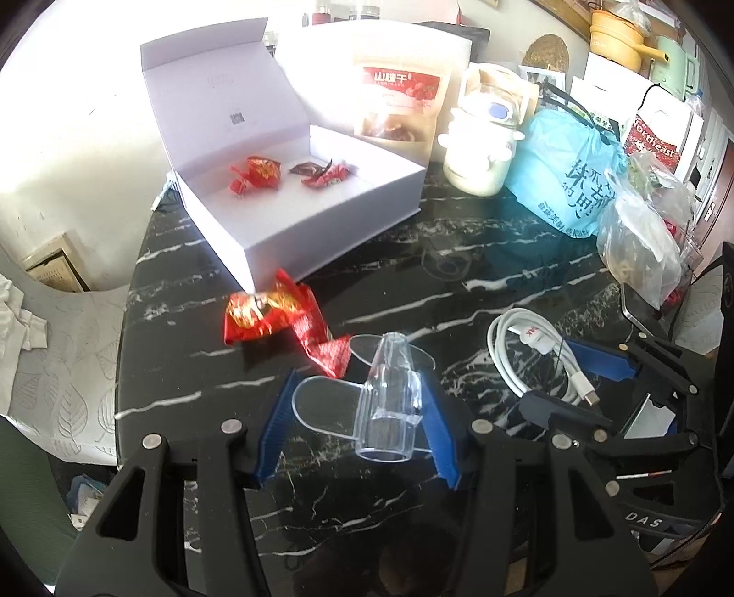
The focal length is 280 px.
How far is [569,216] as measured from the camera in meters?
0.311

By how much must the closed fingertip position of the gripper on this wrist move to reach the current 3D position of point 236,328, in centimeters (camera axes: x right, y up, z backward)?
(-8.5, 1.1, -5.3)

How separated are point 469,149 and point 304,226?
243 mm

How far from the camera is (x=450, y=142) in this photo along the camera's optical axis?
1.043ft

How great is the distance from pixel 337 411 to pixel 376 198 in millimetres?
207

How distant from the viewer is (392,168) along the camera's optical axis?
324mm

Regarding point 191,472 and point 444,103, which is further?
point 444,103

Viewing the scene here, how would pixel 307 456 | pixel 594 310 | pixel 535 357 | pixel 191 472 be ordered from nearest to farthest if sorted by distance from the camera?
pixel 191 472 → pixel 307 456 → pixel 535 357 → pixel 594 310

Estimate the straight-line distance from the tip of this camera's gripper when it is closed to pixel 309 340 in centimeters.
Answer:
7.0

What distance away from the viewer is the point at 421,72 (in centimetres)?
29.5

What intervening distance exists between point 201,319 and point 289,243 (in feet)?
0.332

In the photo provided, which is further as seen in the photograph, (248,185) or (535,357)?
(248,185)

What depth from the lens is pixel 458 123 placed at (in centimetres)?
31.2

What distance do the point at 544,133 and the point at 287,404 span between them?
429 mm

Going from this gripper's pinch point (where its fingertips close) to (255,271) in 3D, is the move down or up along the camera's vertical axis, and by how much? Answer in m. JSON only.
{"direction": "up", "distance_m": 0.052}

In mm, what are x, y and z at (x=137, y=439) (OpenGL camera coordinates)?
(-164, -108, -140)

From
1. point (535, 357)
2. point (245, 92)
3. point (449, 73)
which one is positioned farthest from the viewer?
point (245, 92)

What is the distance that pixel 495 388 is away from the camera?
0.189 meters

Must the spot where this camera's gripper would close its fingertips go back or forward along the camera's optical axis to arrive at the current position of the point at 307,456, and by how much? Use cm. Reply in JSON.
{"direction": "forward", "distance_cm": 2.4}

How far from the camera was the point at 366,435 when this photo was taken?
100 millimetres

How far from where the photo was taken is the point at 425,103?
12.86 inches

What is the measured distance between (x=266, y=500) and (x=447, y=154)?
438 millimetres

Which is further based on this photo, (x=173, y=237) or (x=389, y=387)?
(x=173, y=237)

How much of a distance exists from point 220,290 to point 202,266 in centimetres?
4.6

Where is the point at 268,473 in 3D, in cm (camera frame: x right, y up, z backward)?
(-2.6, -5.2, -6.7)

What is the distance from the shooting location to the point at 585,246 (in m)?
0.327

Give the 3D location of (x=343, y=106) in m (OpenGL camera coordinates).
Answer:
(-0.023, 0.303, -0.380)
